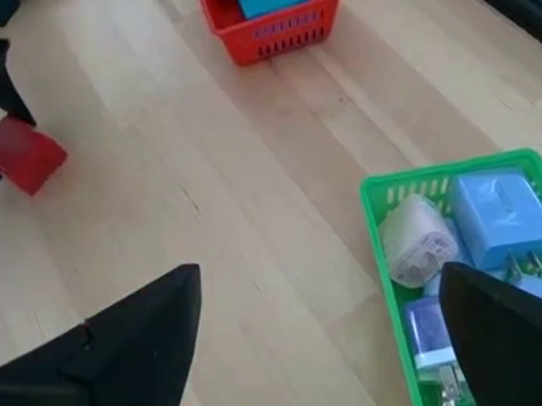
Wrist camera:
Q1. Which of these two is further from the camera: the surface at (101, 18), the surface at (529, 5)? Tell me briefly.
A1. The surface at (101, 18) is the farther one.

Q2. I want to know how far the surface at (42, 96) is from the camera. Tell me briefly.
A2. About 44.1 cm from the camera.

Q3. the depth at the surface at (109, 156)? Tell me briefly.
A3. About 40.0 cm.

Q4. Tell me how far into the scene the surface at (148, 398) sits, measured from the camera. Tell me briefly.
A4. Close to 7.6 cm.

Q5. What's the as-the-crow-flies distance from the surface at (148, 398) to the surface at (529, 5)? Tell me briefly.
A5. approx 43.8 cm

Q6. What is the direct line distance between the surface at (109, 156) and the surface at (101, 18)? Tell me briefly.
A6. My estimate is 16.9 cm.

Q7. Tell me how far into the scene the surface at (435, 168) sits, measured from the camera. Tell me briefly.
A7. Roughly 29.0 cm from the viewpoint.

